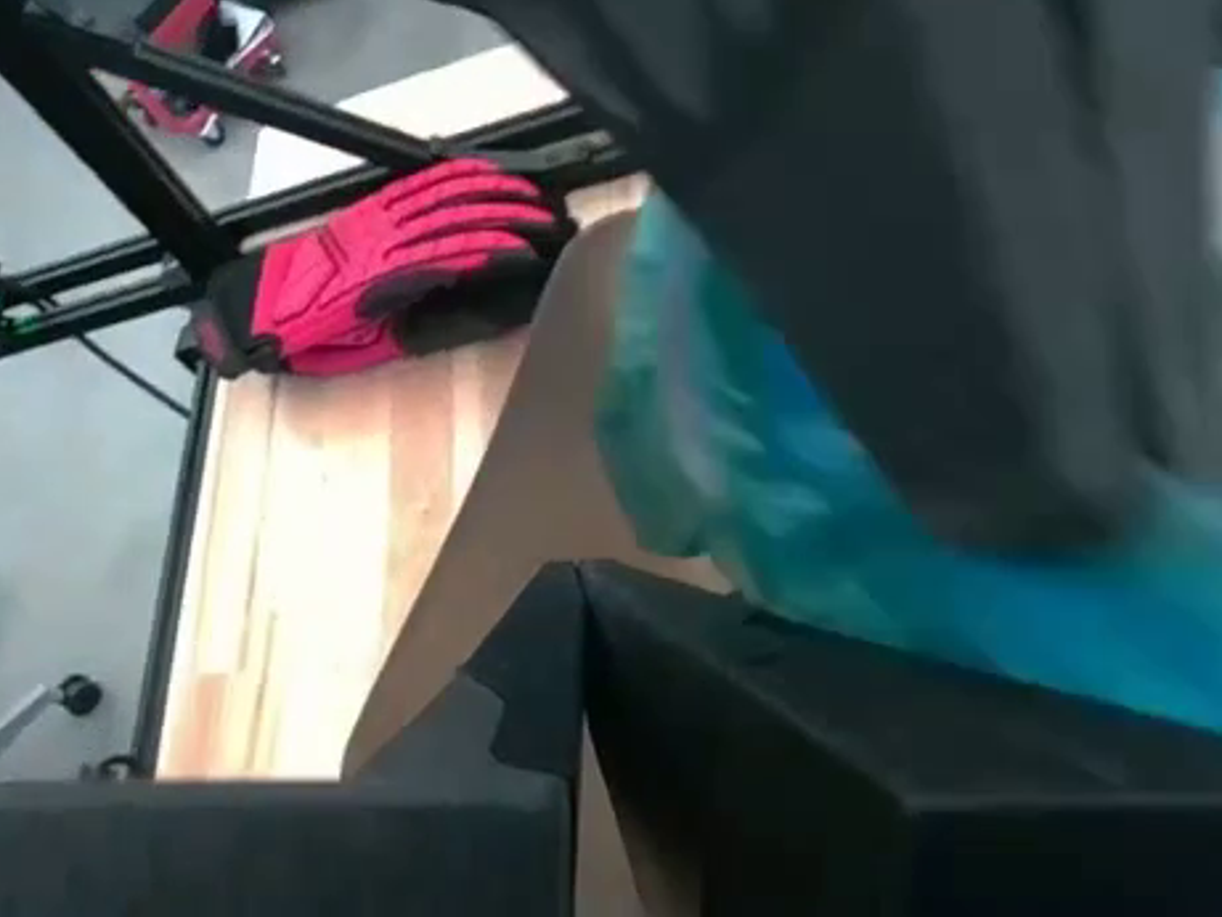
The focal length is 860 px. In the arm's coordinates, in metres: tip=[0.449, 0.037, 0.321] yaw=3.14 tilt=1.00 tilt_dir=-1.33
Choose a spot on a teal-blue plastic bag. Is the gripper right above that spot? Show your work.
Teal-blue plastic bag: at (1180, 626)
Where the gripper would land: (783, 894)
Gap right in the picture ≈ 0.049 m
Gap up in the picture ≈ -0.025 m, ignoring height (the point only appears above the landing spot because of the viewpoint)
Picture right, in the arm's axes = (cos(yaw), sin(yaw)) = (cos(3.14), sin(3.14)) = (-1.000, 0.002)
Picture up, in the arm's axes = (-sin(yaw), cos(yaw)) = (-0.002, -1.000)
Move = gap right × picture right + gap up × picture up = 0.049 × (-1.000, 0.002) + (-0.025) × (-0.002, -1.000) = (-0.049, 0.025) m
Target = tip + move = (0.449, 0.037) + (-0.049, 0.025) = (0.400, 0.062) m
Length of the move = √((-0.049)² + 0.025²) = 0.055 m
Lined up (within 0.02 m)? 0.055 ≥ 0.02, so no
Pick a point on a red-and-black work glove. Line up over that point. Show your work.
Red-and-black work glove: at (414, 279)
Where the gripper would land: (783, 894)
Gap right in the picture ≈ -0.146 m
Gap up in the picture ≈ 0.325 m
Picture right, in the arm's axes = (cos(yaw), sin(yaw)) = (cos(3.14), sin(3.14)) = (-1.000, 0.002)
Picture up, in the arm's axes = (-sin(yaw), cos(yaw)) = (-0.002, -1.000)
Move = gap right × picture right + gap up × picture up = -0.146 × (-1.000, 0.002) + 0.325 × (-0.002, -1.000) = (0.145, -0.325) m
Target = tip + move = (0.449, 0.037) + (0.145, -0.325) = (0.594, -0.288) m
Length of the move = √(0.145² + (-0.325)²) = 0.356 m
Lined up already (within 0.02 m)? 0.356 ≥ 0.02, so no
